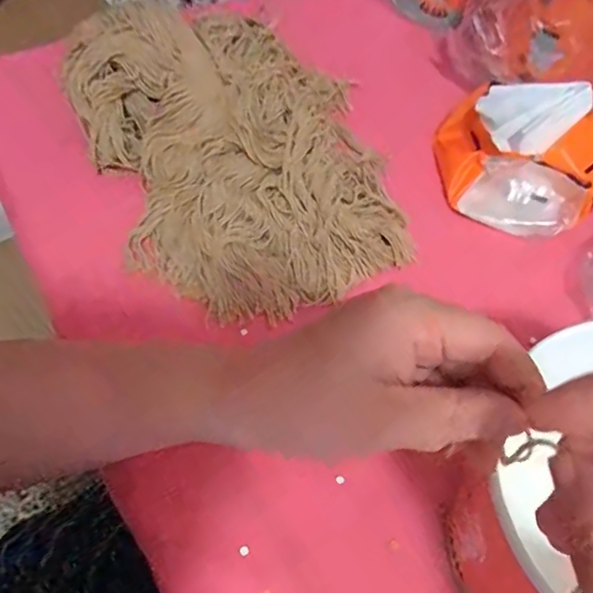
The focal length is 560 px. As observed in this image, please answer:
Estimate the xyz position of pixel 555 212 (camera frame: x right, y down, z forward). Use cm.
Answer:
(21.5, -6.7, 46.2)

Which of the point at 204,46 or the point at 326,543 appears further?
the point at 204,46

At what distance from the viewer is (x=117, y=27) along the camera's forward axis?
1.545ft

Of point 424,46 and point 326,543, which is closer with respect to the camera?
point 326,543

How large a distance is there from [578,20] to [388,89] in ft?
0.644

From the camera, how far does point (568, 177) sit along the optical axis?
1.495ft

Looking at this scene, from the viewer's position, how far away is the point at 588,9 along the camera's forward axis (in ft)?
1.566

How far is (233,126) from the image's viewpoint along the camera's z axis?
17.63 inches

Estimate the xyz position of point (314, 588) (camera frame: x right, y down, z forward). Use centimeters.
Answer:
(1.1, 17.2, 30.8)

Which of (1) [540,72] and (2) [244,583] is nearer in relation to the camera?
(2) [244,583]

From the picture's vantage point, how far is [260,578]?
1.021 feet

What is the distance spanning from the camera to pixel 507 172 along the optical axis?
0.473m

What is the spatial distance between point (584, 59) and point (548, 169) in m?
0.119

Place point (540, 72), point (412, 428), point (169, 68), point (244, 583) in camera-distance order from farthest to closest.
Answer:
point (540, 72)
point (169, 68)
point (244, 583)
point (412, 428)

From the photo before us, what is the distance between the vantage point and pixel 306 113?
0.432 m

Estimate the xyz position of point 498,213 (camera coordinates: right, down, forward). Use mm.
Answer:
(172, -68, 476)

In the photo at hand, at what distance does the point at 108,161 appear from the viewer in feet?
1.575

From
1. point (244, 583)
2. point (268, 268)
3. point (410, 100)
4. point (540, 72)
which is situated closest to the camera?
point (244, 583)

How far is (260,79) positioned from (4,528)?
35.9cm

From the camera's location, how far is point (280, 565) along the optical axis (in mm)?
315

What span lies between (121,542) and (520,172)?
411 millimetres

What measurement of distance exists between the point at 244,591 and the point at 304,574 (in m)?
0.036
